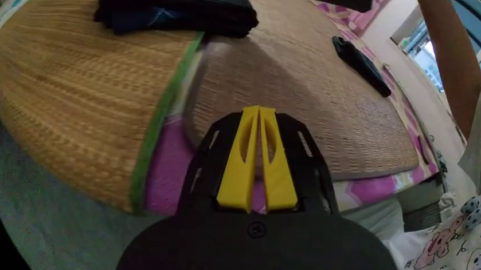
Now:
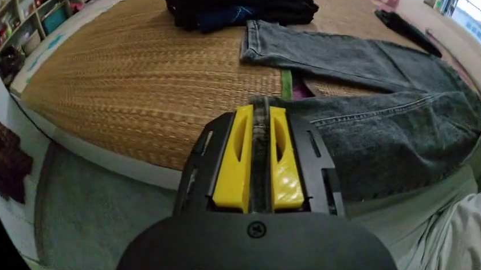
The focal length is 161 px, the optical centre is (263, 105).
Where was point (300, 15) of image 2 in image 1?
[235, 27]
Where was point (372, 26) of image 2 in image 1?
[320, 52]
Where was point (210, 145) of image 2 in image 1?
on the gripper
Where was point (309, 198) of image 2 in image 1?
on the gripper
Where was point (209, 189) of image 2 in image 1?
on the gripper
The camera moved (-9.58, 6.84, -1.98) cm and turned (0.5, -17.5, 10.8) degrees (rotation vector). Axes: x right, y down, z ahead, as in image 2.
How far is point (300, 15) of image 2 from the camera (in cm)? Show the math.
Match in image 1: (235, 27)
Lens distortion: too large to triangulate
Depth by eye ≈ 40.8 cm
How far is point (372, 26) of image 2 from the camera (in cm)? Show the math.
Match in image 1: (320, 52)
Lens distortion: too large to triangulate
Depth by eye ≈ 54.5 cm
